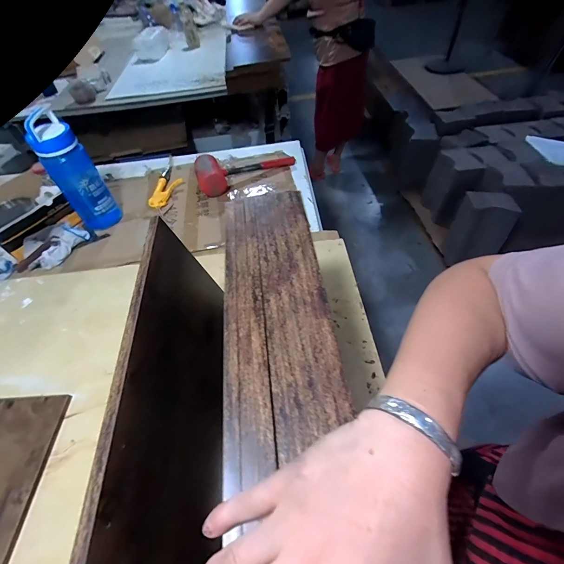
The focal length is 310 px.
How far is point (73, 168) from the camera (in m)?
0.746
